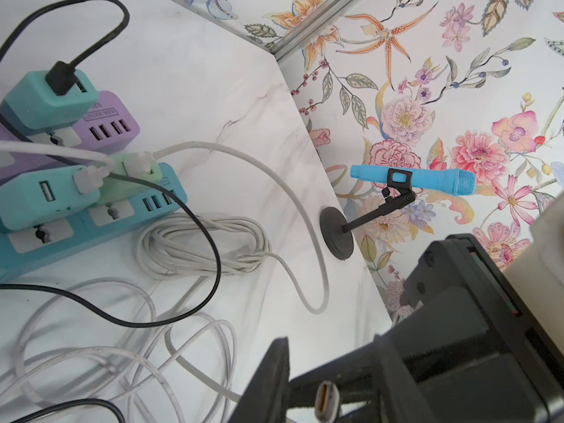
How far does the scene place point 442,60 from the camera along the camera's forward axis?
62.0 cm

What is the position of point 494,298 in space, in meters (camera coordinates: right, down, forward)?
(0.088, 0.034, 0.113)

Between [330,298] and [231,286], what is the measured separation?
8.85 inches

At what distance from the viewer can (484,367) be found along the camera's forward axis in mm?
97

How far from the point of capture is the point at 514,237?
0.597 m

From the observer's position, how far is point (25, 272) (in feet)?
0.816

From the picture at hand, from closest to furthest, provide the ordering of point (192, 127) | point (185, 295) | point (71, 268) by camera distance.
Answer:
point (71, 268)
point (185, 295)
point (192, 127)

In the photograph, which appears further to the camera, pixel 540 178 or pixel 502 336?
pixel 540 178

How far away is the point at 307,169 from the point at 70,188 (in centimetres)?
50.2

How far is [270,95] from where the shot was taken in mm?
670

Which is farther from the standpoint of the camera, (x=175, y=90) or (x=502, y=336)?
(x=175, y=90)

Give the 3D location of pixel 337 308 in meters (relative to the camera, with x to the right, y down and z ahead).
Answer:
(0.107, 0.166, 0.555)

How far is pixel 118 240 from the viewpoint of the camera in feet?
1.017

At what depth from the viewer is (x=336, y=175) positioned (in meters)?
0.805

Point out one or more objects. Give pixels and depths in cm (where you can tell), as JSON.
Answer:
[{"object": "black cable", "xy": [218, 261]}, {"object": "plug", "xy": [328, 402], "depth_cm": 9.9}]

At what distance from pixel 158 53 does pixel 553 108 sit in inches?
29.13

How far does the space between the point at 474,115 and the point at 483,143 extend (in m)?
0.064

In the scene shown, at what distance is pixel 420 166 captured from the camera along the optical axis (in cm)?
68.2
